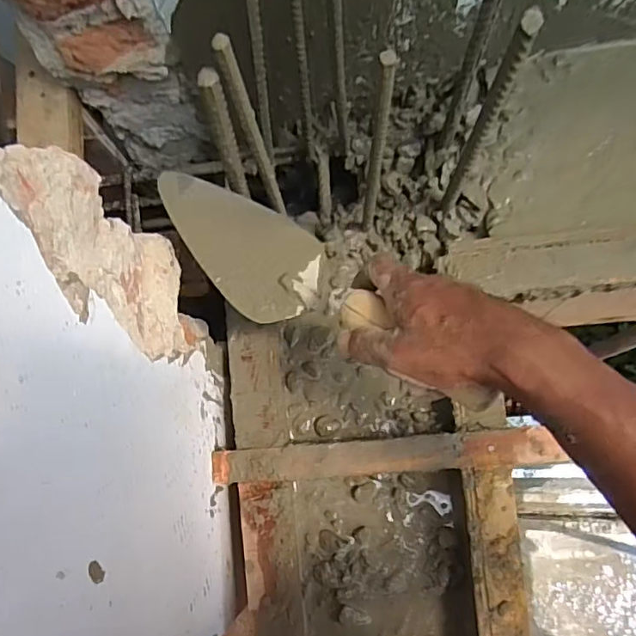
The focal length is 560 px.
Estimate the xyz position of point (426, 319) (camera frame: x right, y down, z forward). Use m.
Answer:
(0.064, 0.007, 0.353)

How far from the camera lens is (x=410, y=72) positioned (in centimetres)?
65.8

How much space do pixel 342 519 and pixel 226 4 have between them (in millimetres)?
473

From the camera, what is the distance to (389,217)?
63.0cm

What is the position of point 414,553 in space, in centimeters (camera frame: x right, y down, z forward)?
(9.9, 24.7, 54.4)

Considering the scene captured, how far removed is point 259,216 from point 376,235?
170 millimetres

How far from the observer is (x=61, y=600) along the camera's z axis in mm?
244

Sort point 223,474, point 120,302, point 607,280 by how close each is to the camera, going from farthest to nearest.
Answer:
point 607,280, point 223,474, point 120,302

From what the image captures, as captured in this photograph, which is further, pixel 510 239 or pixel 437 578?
pixel 510 239

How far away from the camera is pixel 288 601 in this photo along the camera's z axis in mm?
497

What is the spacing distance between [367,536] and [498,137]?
0.43 m

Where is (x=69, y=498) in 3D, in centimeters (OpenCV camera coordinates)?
(-13.0, 9.5, 26.9)

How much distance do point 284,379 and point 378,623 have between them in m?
0.28

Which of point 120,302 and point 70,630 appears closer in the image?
point 70,630

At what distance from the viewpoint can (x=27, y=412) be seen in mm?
247

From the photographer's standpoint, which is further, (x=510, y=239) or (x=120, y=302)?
(x=510, y=239)

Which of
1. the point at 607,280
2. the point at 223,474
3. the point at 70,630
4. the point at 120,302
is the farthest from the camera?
the point at 607,280

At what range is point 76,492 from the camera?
0.906 feet

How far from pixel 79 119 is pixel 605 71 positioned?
0.53 meters

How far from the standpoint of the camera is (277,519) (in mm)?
517

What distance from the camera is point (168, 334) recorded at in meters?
0.48

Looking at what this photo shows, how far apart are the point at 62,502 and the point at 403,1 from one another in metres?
0.51

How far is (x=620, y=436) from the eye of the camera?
0.28 meters
